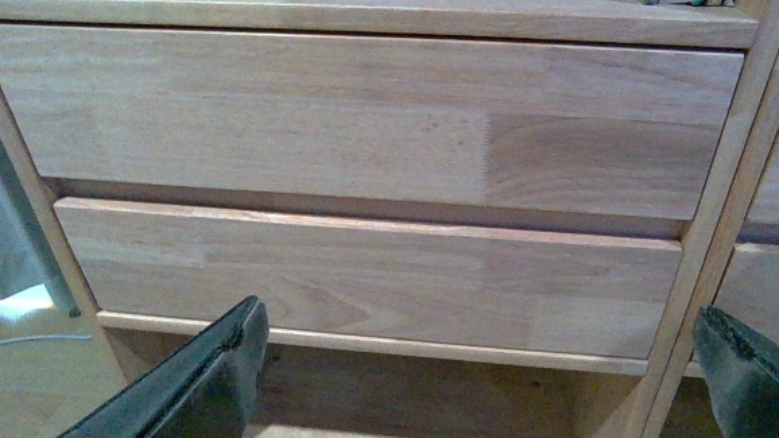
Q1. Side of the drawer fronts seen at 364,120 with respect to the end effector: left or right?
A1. Left.

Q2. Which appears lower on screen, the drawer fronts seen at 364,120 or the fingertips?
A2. The fingertips.

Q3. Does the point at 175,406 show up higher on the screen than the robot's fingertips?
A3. No.

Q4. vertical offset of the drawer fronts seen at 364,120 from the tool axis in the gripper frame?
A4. Down: 75 millimetres.

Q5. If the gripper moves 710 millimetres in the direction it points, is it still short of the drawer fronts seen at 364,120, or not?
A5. No.

